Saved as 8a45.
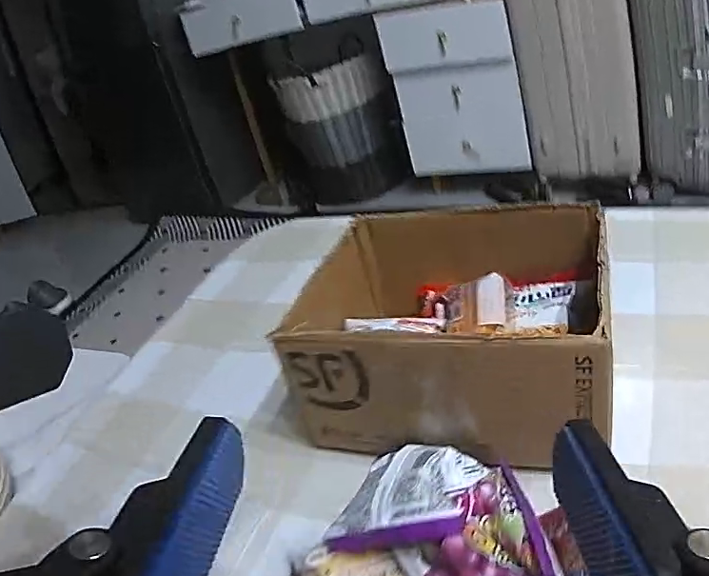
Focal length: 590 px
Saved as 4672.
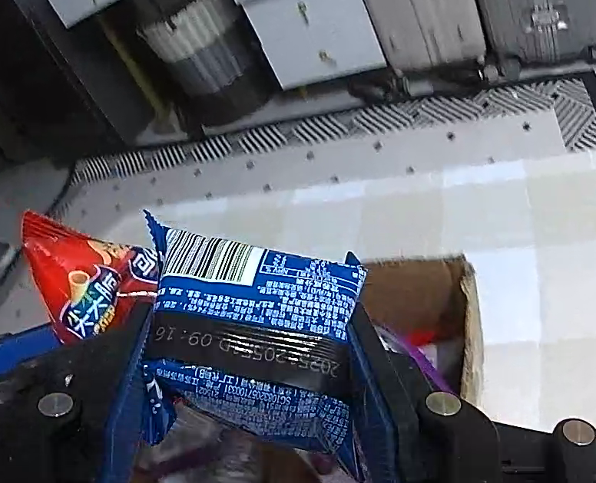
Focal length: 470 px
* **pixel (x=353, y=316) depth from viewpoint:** 0.4 feet
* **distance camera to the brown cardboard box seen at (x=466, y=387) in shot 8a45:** 1.1 feet
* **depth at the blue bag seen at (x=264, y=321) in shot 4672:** 0.4 feet
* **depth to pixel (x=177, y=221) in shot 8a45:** 7.3 feet
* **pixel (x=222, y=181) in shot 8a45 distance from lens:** 6.9 feet
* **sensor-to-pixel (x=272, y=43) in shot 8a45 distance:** 6.0 feet
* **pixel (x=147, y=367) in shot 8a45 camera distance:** 1.8 feet
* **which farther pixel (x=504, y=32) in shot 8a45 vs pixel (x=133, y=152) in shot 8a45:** Pixel (x=133, y=152) in shot 8a45
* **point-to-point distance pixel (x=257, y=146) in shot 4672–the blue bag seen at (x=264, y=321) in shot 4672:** 4.8 feet
